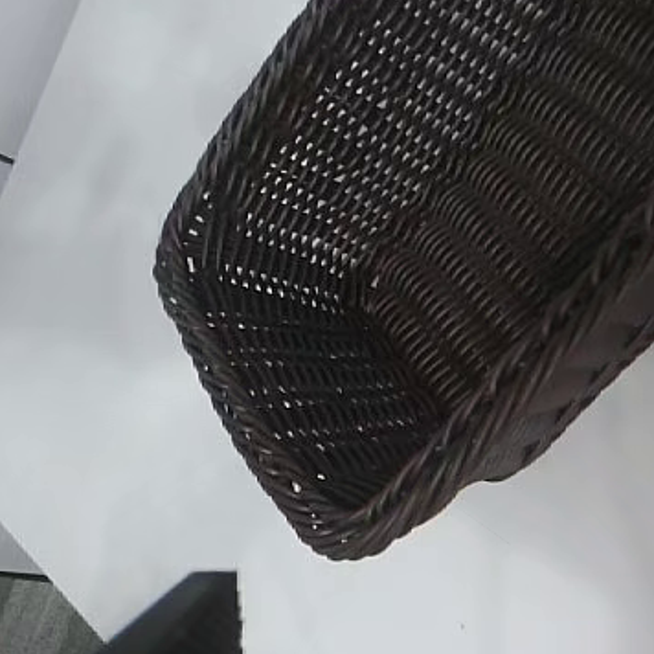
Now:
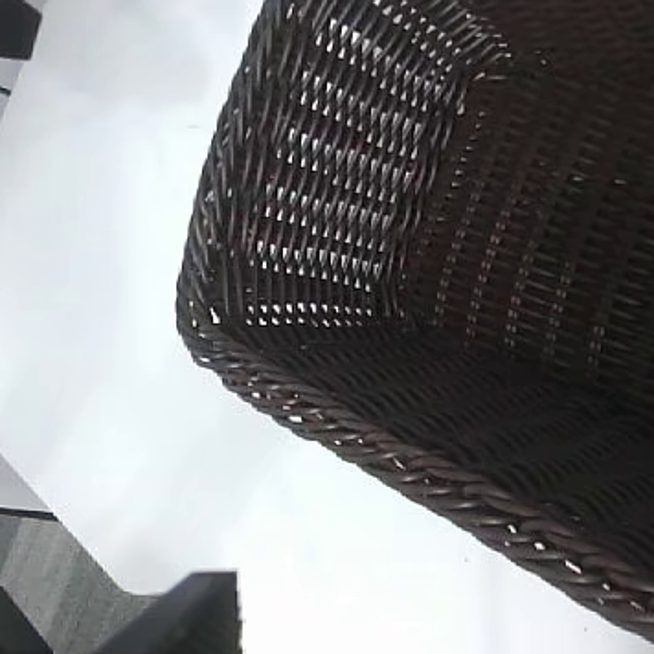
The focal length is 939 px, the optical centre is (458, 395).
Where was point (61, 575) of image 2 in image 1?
[54, 639]
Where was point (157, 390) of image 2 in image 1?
[155, 454]
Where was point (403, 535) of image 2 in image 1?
[401, 600]
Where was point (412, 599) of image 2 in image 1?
out of view
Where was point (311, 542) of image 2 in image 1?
[309, 608]
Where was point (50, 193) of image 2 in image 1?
[52, 261]
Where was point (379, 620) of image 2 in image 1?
out of view
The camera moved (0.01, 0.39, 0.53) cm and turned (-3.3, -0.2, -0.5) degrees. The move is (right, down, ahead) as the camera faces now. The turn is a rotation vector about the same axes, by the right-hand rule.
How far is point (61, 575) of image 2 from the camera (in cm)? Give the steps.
Same point in image 1: (54, 639)
Lens distortion: small
Without the rotation = (54, 639) rotated by (3.3, 0.2, 0.5) degrees = (61, 578)
Disparity in y = 578 - 575 = 3 px, too small to triangulate
Depth by eye ≈ 193.7 cm
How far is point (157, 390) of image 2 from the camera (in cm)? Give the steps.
Same point in image 1: (155, 454)
Lens distortion: small
Without the rotation = (155, 454) rotated by (3.3, 0.2, 0.5) degrees = (159, 397)
Disparity in y = 397 - 390 = 7 px, too small to triangulate
Depth by eye ≈ 55.2 cm
